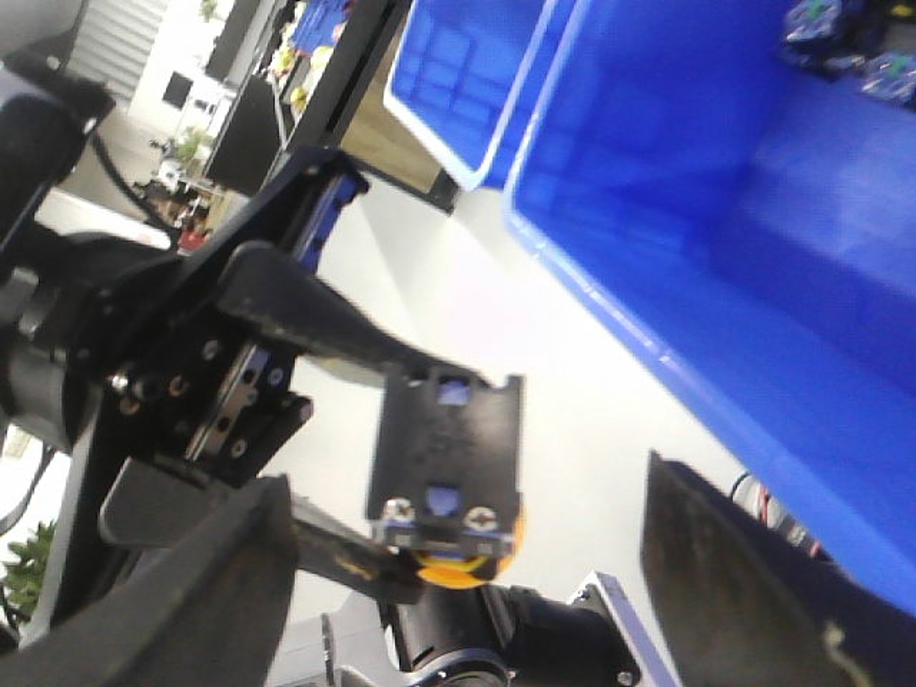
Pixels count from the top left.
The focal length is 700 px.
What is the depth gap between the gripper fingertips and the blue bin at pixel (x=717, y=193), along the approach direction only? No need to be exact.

16 inches.

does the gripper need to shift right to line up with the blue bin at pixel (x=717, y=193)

Yes.

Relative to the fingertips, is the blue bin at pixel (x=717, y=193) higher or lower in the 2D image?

Higher.

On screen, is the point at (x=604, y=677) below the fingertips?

Yes.

